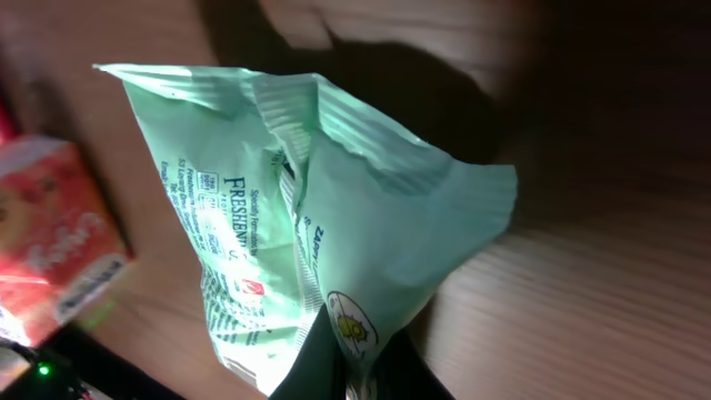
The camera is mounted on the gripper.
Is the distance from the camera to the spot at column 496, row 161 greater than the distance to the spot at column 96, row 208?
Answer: No.
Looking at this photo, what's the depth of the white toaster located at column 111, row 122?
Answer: I can't tell, because I don't see any white toaster.
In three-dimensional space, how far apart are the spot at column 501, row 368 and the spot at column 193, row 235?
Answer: 9.8 centimeters.
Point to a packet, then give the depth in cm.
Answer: column 332, row 211, 6.6 centimeters
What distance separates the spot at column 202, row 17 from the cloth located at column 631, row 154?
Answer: The camera can't see the cloth from here.
